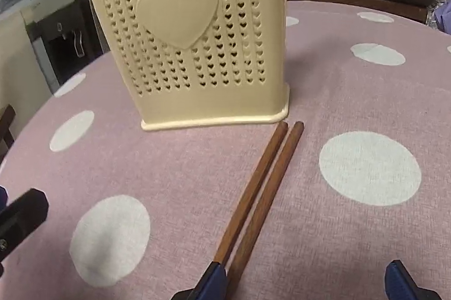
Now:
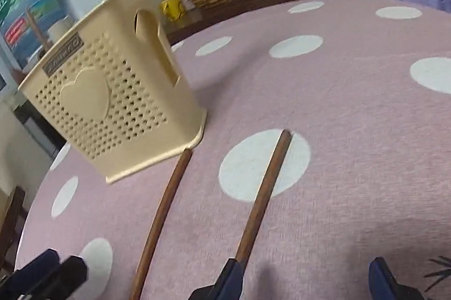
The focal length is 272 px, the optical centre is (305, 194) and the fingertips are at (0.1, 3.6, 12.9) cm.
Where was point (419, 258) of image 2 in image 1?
out of view
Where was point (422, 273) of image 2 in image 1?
out of view
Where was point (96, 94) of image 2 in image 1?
[192, 16]
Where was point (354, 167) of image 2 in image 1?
out of view
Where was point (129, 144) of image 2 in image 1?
[199, 91]
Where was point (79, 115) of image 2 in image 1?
[150, 33]
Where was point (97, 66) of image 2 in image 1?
out of view
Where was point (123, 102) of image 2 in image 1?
[221, 38]
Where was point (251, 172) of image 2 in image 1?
[360, 172]
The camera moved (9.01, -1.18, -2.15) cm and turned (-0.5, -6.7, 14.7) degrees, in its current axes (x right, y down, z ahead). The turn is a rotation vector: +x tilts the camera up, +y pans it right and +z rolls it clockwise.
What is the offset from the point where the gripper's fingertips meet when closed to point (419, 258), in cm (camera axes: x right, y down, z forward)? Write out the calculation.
Same point in image 1: out of view, so can't triangulate
Depth by eye: about 12.7 cm
Right of the camera: about 5.8 cm
Down from the camera: about 3.3 cm
Offset = (right, down, depth) - fingertips = (5.8, 3.3, 12.7) - (0.1, 3.6, 12.9) = (5.7, -0.3, -0.2) cm
Between the fingers? no
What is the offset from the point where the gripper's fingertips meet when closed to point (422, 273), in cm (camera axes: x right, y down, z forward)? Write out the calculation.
Same point in image 1: out of view, so can't triangulate
Depth by eye: about 12.2 cm
Right of the camera: about 5.8 cm
Down from the camera: about 3.9 cm
Offset = (right, down, depth) - fingertips = (5.8, 3.9, 12.2) - (0.1, 3.6, 12.9) = (5.7, 0.3, -0.7) cm
Between the fingers? no
